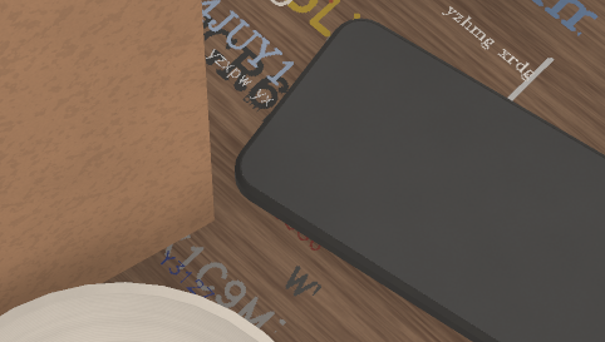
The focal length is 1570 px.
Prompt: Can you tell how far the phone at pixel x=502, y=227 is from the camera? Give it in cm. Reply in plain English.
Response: I'd say 46.2 centimetres.

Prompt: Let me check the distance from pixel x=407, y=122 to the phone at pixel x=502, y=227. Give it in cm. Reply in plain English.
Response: Just about 4.4 centimetres.

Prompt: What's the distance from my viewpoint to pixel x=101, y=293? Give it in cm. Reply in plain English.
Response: That's 42.1 centimetres.

